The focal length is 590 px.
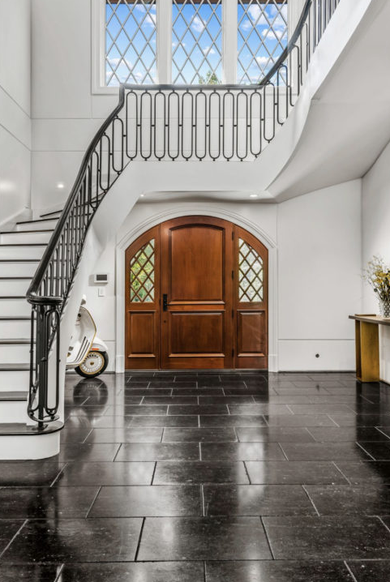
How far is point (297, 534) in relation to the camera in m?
2.96

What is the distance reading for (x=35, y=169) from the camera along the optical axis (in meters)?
7.92

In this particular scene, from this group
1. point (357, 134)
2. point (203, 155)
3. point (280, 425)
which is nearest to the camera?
point (280, 425)

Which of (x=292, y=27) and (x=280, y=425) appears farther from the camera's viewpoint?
(x=292, y=27)

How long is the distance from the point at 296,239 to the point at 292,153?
7.07ft

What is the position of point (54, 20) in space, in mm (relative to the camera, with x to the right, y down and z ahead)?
(-1956, -3770, 7838)

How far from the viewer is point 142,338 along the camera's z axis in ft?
26.6

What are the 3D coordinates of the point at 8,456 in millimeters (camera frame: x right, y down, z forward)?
(-1246, 1101, 3974)

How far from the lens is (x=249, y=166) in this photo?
7.04m

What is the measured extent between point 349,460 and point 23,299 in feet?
9.98

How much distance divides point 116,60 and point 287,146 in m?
3.23

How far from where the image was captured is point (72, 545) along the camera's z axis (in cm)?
280

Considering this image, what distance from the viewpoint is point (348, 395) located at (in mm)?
6446

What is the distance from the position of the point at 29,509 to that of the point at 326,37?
14.0ft

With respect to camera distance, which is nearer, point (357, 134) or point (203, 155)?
point (357, 134)

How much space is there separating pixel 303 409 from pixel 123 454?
6.95 ft

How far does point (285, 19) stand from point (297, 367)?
192 inches

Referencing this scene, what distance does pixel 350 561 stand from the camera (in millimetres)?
2685

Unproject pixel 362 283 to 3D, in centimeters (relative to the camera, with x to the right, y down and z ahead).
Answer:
(227, -11, 808)

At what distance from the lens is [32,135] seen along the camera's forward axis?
789 centimetres

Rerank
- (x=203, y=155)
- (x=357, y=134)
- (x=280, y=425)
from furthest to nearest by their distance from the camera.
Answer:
1. (x=203, y=155)
2. (x=357, y=134)
3. (x=280, y=425)

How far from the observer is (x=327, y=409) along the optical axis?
18.7 ft

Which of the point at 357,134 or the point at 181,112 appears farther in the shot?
the point at 181,112
